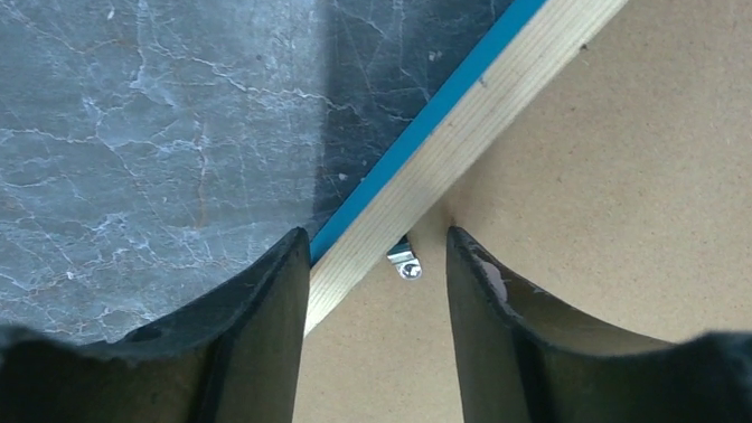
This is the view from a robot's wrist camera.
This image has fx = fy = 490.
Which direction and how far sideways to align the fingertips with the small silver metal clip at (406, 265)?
Right: 0.010 meters
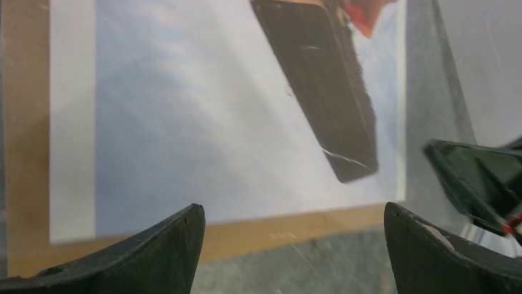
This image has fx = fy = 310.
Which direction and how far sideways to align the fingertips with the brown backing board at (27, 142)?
Left: 0.115 meters
